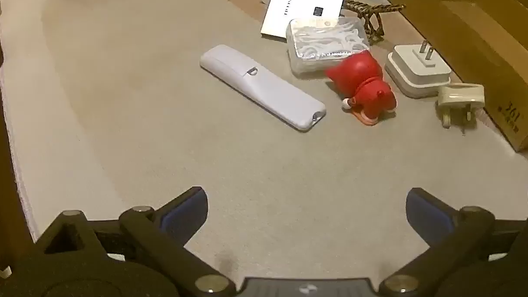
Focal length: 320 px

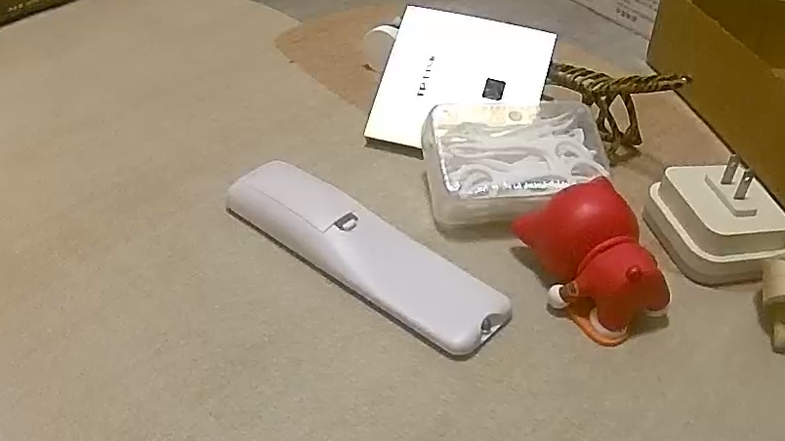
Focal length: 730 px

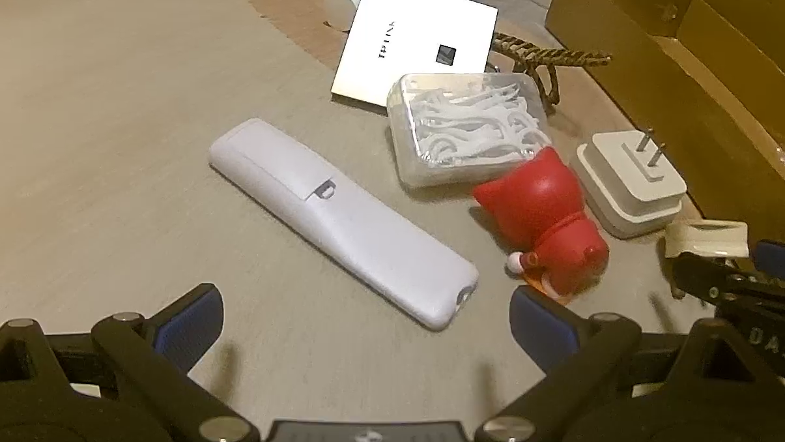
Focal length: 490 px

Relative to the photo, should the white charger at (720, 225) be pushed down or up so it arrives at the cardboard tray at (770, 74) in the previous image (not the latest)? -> up
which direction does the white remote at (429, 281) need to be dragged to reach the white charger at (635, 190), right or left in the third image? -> right
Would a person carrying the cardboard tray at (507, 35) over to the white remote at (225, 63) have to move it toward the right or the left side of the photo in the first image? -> left
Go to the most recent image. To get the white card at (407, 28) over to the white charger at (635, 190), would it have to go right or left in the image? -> right
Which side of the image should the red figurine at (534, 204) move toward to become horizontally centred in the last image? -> left
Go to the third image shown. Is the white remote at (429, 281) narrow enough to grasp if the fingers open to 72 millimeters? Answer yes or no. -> yes
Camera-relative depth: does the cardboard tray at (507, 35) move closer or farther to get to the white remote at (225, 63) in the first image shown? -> closer
